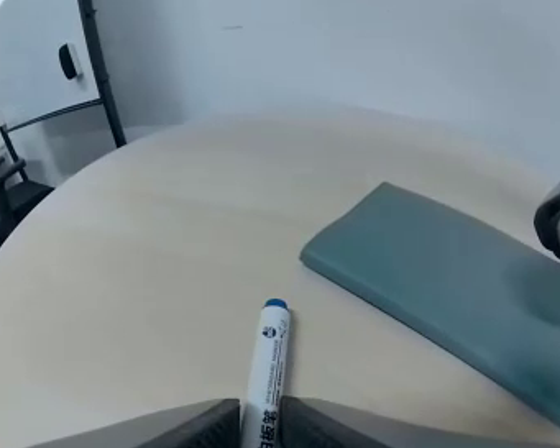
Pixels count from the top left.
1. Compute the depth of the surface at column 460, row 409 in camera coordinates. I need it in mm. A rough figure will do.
90
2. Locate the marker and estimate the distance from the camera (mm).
column 265, row 386, 106 mm
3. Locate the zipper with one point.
Not found
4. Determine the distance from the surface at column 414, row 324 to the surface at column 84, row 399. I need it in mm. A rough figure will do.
198
